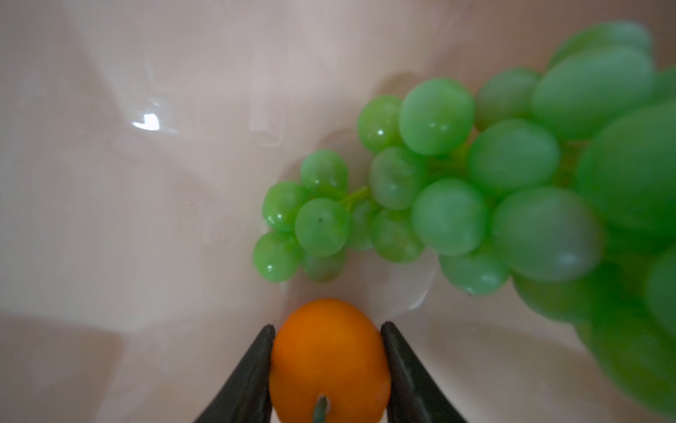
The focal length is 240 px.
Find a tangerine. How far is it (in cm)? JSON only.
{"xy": [329, 359], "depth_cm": 7.2}
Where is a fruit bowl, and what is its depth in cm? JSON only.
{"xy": [167, 106], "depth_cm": 7.8}
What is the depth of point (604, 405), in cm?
8.0
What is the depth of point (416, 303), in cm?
10.7
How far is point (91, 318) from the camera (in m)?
0.078
